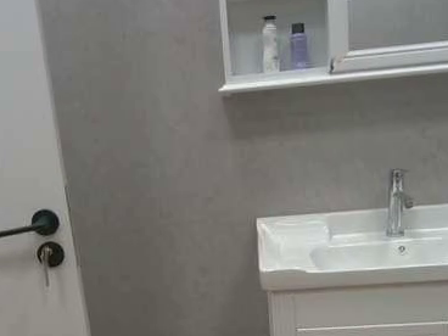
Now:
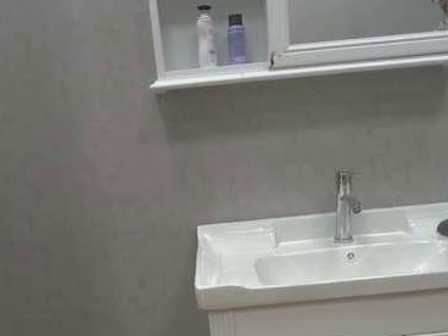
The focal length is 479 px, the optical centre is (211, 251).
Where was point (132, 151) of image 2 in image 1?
[198, 149]
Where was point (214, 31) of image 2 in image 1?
[278, 38]
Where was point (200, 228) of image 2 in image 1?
[259, 220]
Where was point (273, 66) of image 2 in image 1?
[332, 71]
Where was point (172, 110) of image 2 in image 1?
[237, 111]
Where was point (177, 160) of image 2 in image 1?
[239, 157]
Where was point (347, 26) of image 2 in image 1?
[404, 32]
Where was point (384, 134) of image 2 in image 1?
[437, 134]
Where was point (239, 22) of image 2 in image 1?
[301, 30]
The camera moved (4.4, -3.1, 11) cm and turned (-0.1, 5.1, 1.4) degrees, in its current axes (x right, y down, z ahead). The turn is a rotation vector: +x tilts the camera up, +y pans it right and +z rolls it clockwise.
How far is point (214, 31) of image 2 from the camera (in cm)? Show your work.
Match in image 1: (278, 38)
Lens distortion: small
With the camera's turn undone = (278, 38) rotated by (0.1, -5.1, -1.4) degrees = (230, 38)
Shift in x = 230 − 214 = 16 px
Pixels from centre = 230 − 211 = 19 px
Depth = (focal length × move right − pixels from centre × move ahead) ÷ shift = (479 × 4.4 − 19 × 11) ÷ 16 = (2107.6 − 209) ÷ 16 = 1898.6 ÷ 16 = 118.7 cm
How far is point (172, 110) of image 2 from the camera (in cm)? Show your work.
Match in image 1: (237, 111)
Lens distortion: small
With the camera's turn undone = (237, 111) rotated by (0.1, -5.1, -1.4) degrees = (191, 110)
Shift in x = 191 − 172 = 19 px
Pixels from centre = 191 − 211 = -20 px
Depth = (focal length × move right − pixels from centre × move ahead) ÷ shift = (479 × 4.4 − (-20) × 11) ÷ 19 = (2107.6 − (-220)) ÷ 19 = 2327.6 ÷ 19 = 122.5 cm
